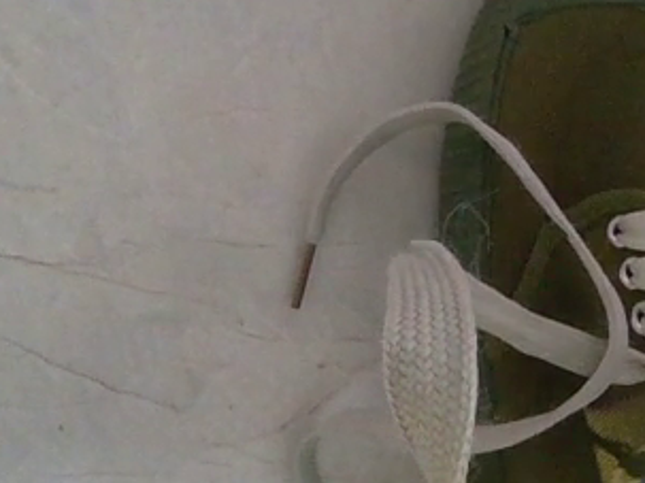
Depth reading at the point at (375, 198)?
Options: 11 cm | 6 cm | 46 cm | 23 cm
23 cm
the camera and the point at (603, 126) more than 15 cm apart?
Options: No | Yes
Yes
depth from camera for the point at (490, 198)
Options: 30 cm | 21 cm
21 cm
